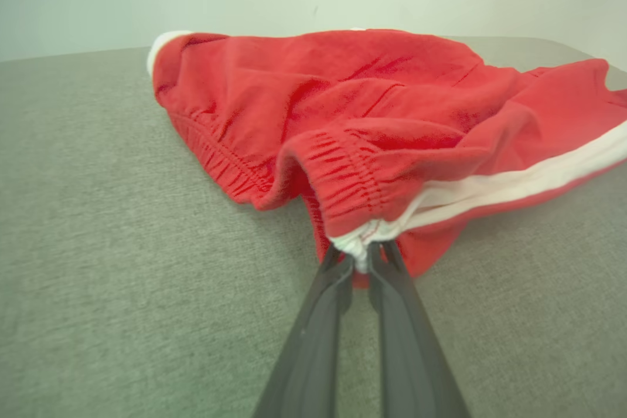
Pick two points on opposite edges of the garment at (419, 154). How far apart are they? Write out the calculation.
Actual size ≈ 29.0 cm
Edge pixels: (177, 132), (603, 171)
Apparent size = √((603 - 177)² + (171 - 132)²) = 428 px
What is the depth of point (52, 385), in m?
0.098
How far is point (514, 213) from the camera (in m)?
0.185
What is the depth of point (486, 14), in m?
0.637
